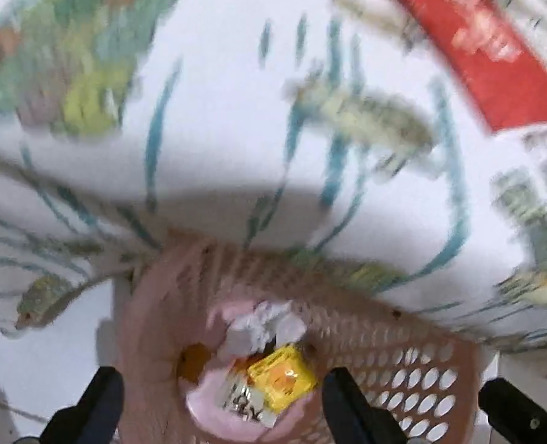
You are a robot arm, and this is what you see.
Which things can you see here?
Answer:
A pinkish perforated basket, a yellow wrapper, crumpled white material, some small scraps, a white patterned sheet and dark gripper tips.
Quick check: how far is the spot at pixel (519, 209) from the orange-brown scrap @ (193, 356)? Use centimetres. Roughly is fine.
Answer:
34 centimetres
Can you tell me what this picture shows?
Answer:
It shows a view down into a pinkish perforated basket holding a few bits of rubbish, with a white patterned sheet above it and dark gripper tips along the bottom edge.
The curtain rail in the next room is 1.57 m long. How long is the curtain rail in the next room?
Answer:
The curtain rail is 1.57 m long.
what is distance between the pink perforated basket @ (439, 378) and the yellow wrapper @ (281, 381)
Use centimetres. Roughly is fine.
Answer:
17 centimetres
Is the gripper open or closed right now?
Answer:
It looks open, with its dark tips spread apart.
